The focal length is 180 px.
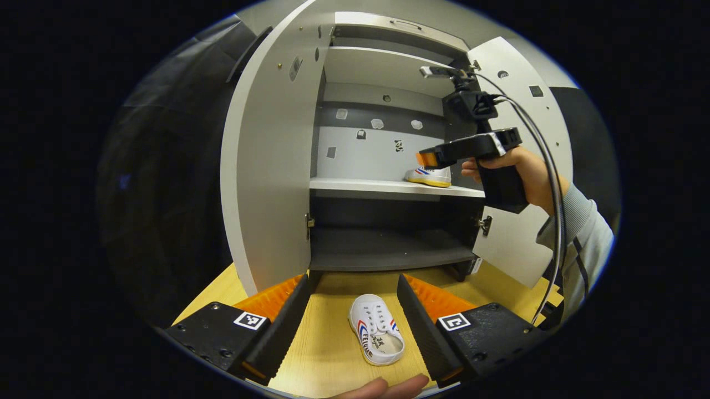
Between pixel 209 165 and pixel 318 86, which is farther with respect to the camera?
pixel 209 165

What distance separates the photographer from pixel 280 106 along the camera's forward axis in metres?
0.139

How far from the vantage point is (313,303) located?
343mm

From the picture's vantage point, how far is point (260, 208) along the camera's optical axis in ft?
0.431

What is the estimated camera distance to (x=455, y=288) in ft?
1.262

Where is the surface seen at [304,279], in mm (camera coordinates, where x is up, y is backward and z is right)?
(-76, -136, -43)

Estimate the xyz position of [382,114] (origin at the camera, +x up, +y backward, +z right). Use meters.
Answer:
(0.345, -0.548, 0.099)

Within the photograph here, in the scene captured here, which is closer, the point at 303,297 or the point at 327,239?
the point at 303,297

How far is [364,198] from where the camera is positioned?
0.583m

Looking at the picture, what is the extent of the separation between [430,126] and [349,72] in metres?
0.365

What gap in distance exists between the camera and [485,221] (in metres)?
0.352

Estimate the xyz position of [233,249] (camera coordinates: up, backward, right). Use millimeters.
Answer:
(-40, -105, -89)

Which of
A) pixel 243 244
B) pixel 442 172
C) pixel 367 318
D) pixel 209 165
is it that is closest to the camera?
pixel 243 244

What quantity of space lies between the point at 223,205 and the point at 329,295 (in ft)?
1.262

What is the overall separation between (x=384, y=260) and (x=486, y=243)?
267 mm

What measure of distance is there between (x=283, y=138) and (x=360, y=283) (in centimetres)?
43.7

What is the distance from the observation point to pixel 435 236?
510 mm

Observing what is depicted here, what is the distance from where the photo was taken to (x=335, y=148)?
0.568 meters

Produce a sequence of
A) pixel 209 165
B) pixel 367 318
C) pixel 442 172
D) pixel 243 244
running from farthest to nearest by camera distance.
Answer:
pixel 209 165
pixel 442 172
pixel 367 318
pixel 243 244

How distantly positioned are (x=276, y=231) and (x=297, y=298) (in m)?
0.086

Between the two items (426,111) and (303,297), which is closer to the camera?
(303,297)

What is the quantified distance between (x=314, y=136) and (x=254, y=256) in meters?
0.406

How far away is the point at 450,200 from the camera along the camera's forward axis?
0.545 metres
